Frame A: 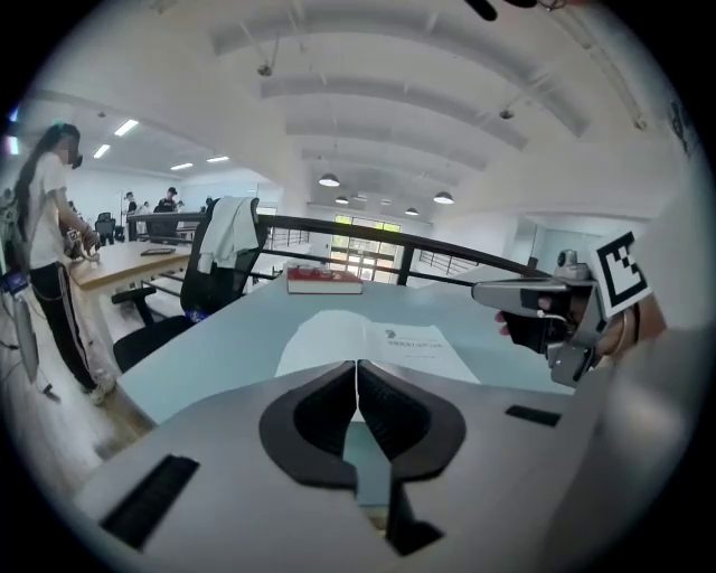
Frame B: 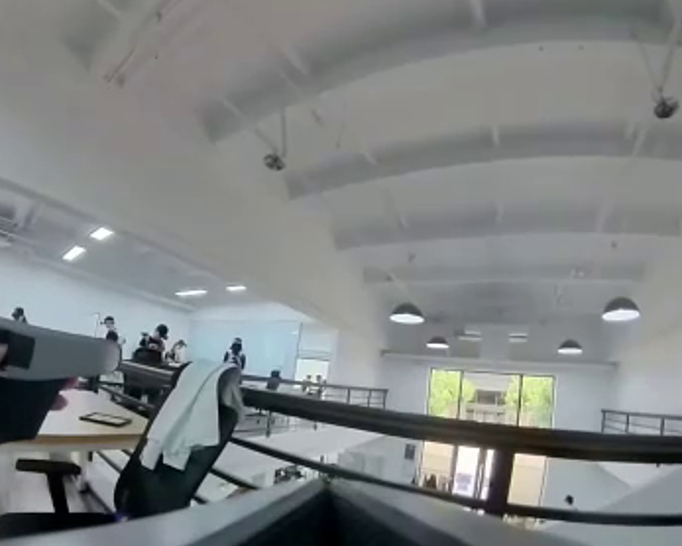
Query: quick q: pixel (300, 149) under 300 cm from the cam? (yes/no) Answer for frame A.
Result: no
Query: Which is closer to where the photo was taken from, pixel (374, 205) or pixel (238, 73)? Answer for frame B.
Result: Pixel (238, 73).
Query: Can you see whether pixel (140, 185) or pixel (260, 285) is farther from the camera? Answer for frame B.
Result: Pixel (260, 285) is farther.
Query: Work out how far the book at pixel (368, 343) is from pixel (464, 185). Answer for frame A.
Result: It's about 633 cm.
